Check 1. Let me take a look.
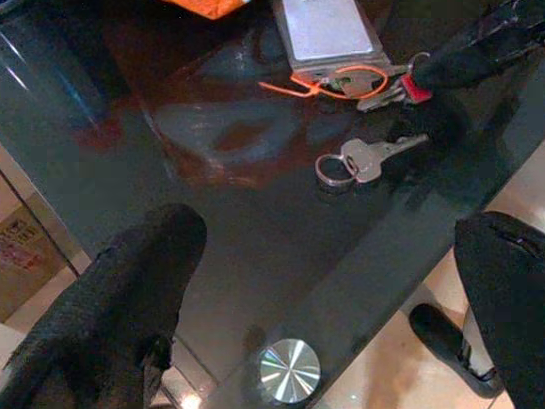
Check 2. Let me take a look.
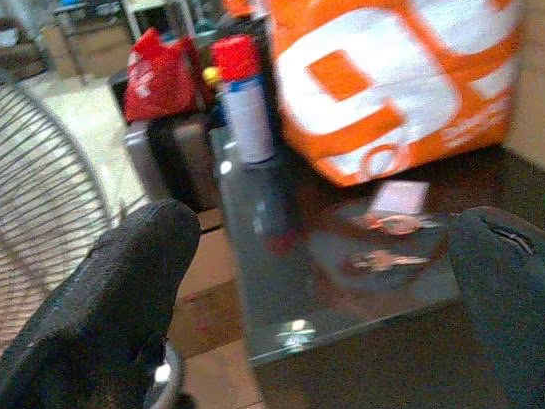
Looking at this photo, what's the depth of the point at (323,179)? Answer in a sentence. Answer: Its depth is about 56.4 centimetres.
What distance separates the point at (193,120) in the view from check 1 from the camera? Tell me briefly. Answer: Looks like 23.7 centimetres.
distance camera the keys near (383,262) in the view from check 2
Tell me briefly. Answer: 41.5 centimetres, roughly.
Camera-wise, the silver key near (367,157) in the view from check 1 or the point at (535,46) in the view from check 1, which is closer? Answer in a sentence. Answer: That would be the point at (535,46) in the view from check 1.
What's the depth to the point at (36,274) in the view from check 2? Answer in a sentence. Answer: I'd estimate 42.6 centimetres.
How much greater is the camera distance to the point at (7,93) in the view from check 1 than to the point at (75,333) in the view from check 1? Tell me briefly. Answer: by 19.7 centimetres
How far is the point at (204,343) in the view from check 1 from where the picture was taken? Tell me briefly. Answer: Looks like 18.9 centimetres.
